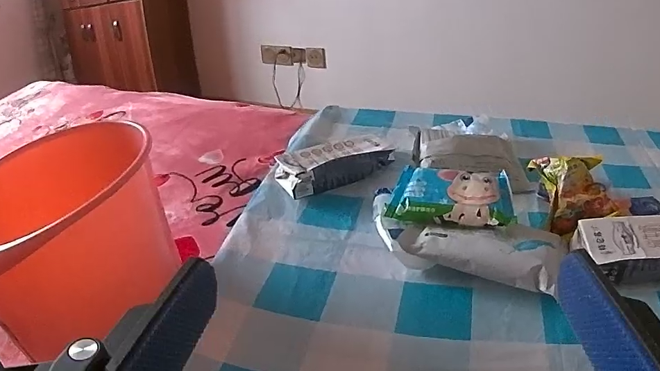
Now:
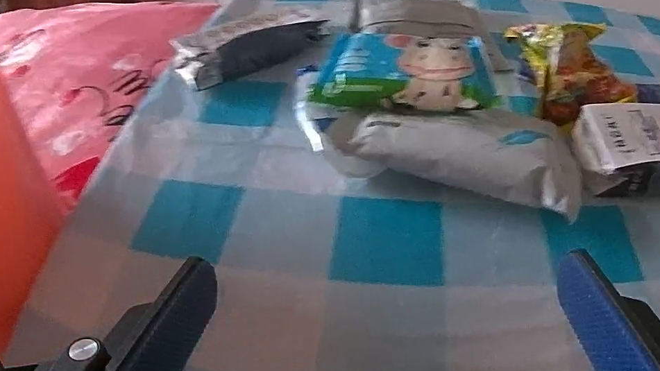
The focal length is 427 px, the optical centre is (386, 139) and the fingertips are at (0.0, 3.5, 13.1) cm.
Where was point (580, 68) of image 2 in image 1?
[580, 191]
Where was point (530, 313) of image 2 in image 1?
[526, 358]
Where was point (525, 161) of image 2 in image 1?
[528, 260]
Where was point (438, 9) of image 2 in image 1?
[479, 144]
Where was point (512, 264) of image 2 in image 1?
[517, 328]
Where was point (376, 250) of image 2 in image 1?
[426, 316]
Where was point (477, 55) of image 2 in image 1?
[503, 185]
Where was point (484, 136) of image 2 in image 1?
[502, 244]
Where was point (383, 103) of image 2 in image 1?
[436, 220]
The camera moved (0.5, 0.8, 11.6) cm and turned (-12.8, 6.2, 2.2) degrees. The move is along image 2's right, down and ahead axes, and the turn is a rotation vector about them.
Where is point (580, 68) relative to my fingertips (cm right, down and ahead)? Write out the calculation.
Same point in image 1: (580, 191)
Lens distortion: too large to triangulate
Depth by eye ~ 28.4 cm
Right of the camera ~ 14.1 cm
Down from the camera ~ -5.2 cm
Offset = (right, down, depth) - fingertips = (14.1, -5.2, 28.4) - (0.0, 3.5, 13.1) = (14.1, -8.7, 15.3) cm
If I closed now, would that point be between the fingertips? no
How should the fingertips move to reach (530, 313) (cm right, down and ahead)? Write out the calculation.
Same point in image 1: (526, 358)
Lens distortion: too large to triangulate
Depth by eye ~ 18.2 cm
Right of the camera ~ 6.9 cm
Down from the camera ~ 8.3 cm
Offset = (right, down, depth) - fingertips = (6.9, 8.3, 18.2) - (0.0, 3.5, 13.1) = (6.9, 4.8, 5.1) cm
If I closed now, would that point be between the fingertips? no
